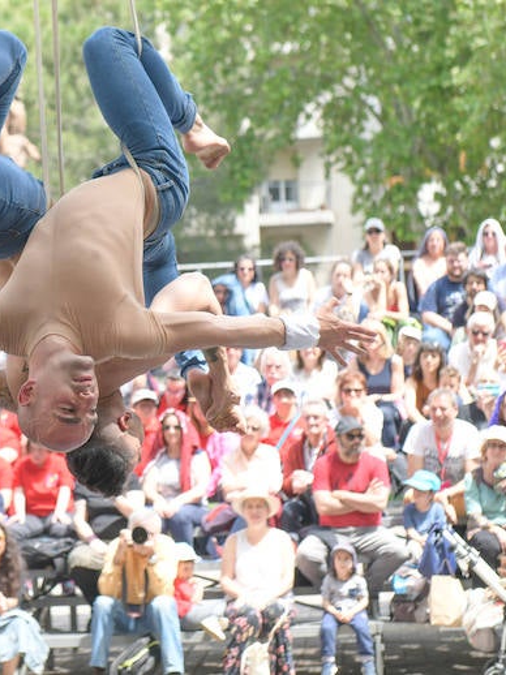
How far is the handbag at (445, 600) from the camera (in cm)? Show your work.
Opposite edges: (447, 575), (447, 627)
Physical span ≈ 25.5 cm
Span in pixels = 627 - 575 = 52 px
Focal length ≈ 1790 px
Depth = focal length × physical span / span in pixels = 1790 × 25.5 / 52 = 877.8 cm
